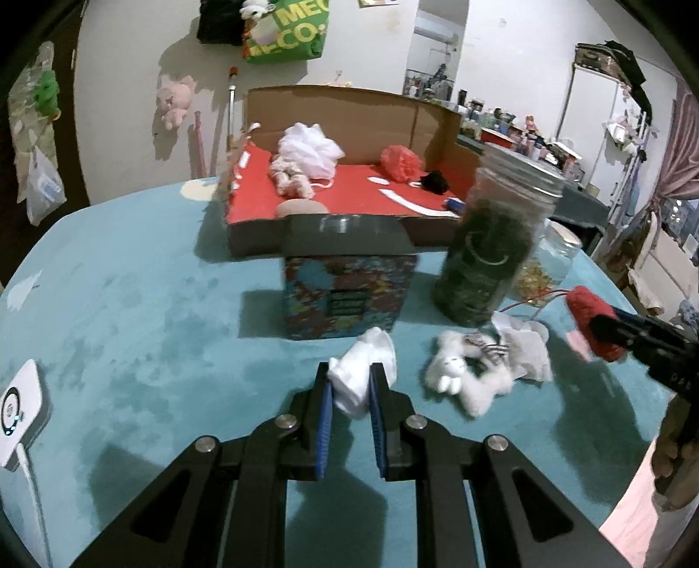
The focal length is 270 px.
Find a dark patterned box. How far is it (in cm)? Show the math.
Location: (348, 267)
Opposite edges: (285, 277), (411, 276)
Span in pixels = √((411 − 285)² + (277 − 276)²) = 126 px
Real span ≈ 6.4 cm
Distance = focal length × real span ÷ span in pixels = 270 × 6.4 ÷ 126 = 13.7 cm
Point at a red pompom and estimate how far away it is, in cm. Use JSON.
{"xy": [401, 162], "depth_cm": 36.6}
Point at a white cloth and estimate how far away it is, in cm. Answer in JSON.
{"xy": [348, 373], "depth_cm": 10.4}
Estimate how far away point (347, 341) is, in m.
0.167
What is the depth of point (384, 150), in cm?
39.0
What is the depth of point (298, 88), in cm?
30.1
